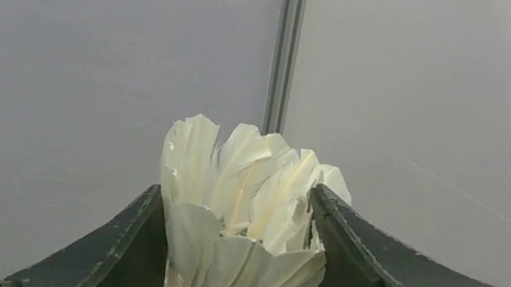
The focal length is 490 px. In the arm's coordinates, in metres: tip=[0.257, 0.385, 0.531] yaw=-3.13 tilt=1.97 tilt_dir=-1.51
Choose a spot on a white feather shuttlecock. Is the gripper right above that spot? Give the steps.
White feather shuttlecock: pixel (247, 255)
Going straight down, the gripper lands at: (235, 211)
Error right in the image ~ 0.004 m
Error up in the image ~ -0.019 m
Image right, in the arm's axes = (cos(yaw), sin(yaw)) = (cos(-3.13), sin(-3.13)) = (-1.000, -0.012)
Image up, in the arm's axes = (-sin(yaw), cos(yaw)) = (0.012, -1.000)
Move = error right * image right + error up * image up = 0.004 * (-1.000, -0.012) + (-0.019) * (0.012, -1.000) = (-0.004, 0.019) m
Target = tip + move = (0.257, 0.385) + (-0.004, 0.019) = (0.253, 0.404) m
Length of the move = sqrt((-0.004)**2 + 0.019**2) = 0.019 m
Lined up (within 0.02 m)? 0.019 < 0.02, so yes
